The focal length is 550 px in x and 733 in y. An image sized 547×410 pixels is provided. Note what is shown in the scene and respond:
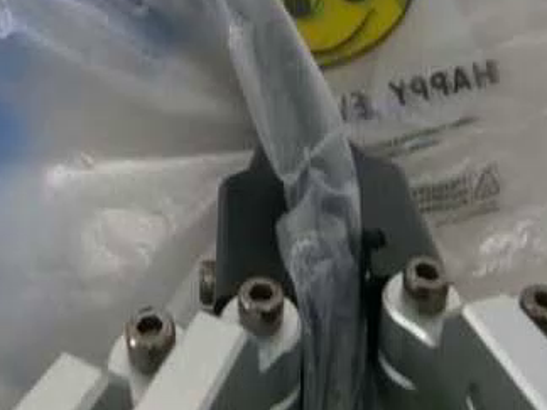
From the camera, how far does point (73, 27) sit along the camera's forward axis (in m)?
0.151

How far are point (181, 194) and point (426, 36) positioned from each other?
255 mm

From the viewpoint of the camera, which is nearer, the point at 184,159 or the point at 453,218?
the point at 184,159

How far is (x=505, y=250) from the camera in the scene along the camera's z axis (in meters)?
0.420

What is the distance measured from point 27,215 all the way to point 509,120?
0.331 metres

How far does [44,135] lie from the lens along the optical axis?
0.164 metres

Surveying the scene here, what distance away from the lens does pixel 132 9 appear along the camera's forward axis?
146mm

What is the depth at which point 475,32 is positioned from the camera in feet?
1.207

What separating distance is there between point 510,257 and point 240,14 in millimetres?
363

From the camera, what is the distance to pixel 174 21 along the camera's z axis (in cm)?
14.3

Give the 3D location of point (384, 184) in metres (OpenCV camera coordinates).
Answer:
(0.022, -0.003, 0.111)

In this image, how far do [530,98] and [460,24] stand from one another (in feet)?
0.220

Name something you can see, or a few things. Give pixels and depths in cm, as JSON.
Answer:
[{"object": "bag", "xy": [41, 129], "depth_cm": 16.3}]

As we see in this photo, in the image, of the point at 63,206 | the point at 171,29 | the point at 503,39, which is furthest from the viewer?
the point at 503,39

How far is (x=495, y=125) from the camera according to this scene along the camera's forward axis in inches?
15.44

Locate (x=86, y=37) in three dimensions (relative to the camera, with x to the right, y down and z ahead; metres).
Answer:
(-0.053, -0.036, 0.151)

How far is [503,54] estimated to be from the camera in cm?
37.4

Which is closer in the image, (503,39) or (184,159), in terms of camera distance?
(184,159)
